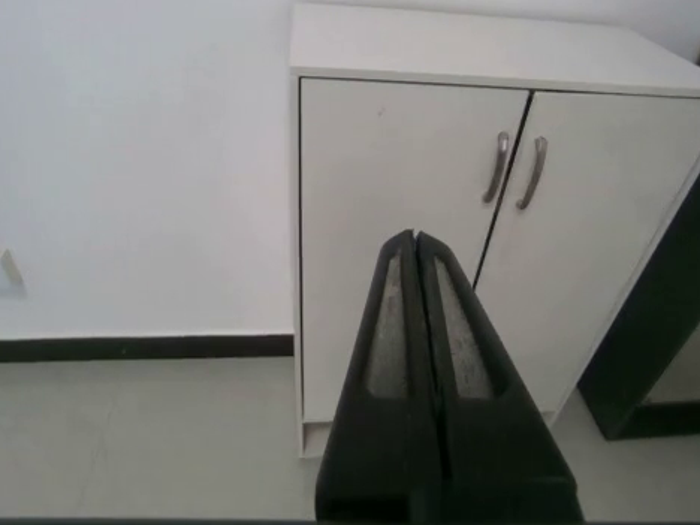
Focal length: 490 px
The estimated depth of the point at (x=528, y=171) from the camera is 52 centimetres.
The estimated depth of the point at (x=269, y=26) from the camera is 65 centimetres.
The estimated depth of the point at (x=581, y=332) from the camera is 71 centimetres.
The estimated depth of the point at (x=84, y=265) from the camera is 87 centimetres.
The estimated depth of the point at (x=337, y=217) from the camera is 53 centimetres.
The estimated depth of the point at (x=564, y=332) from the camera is 71 centimetres.
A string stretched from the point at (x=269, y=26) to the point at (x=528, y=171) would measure 39 centimetres.
